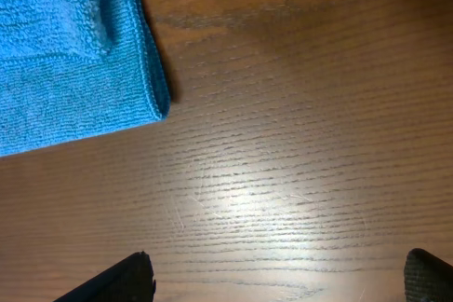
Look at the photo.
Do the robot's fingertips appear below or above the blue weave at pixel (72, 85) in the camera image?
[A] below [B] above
A
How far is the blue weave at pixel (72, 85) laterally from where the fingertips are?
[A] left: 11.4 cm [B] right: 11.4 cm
A
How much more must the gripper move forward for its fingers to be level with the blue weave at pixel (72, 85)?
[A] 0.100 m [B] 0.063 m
A
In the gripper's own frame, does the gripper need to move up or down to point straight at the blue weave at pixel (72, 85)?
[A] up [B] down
A
